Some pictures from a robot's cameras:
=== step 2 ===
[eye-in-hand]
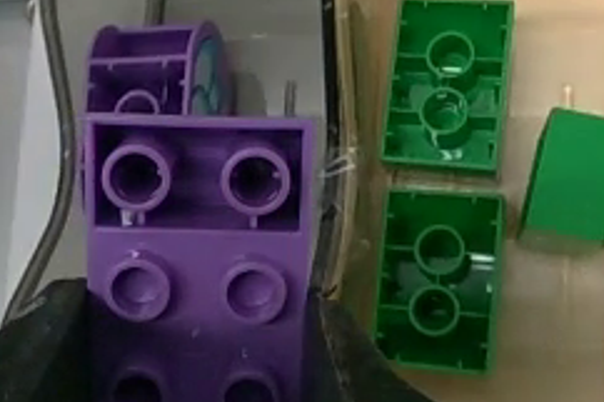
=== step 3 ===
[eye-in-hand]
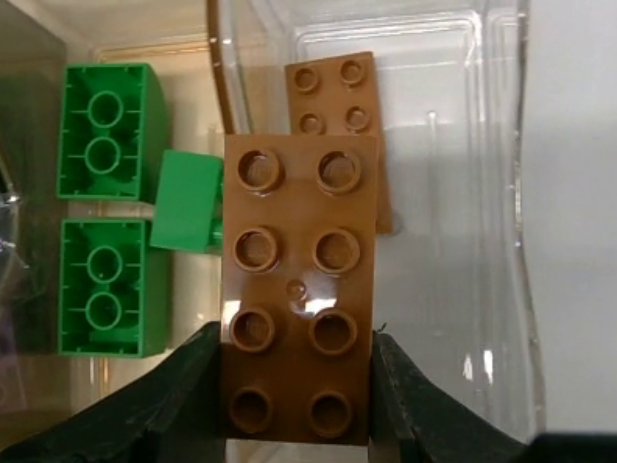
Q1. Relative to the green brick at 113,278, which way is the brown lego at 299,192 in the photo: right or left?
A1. right

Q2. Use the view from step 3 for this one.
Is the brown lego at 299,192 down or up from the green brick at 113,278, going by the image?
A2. up

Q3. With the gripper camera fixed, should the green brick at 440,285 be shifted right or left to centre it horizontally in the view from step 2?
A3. left

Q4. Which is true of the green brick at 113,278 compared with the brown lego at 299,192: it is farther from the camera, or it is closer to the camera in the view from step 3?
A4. farther

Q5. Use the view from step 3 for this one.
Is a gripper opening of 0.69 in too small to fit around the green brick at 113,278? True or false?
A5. true

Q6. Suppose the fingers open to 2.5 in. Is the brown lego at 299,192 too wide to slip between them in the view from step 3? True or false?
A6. false

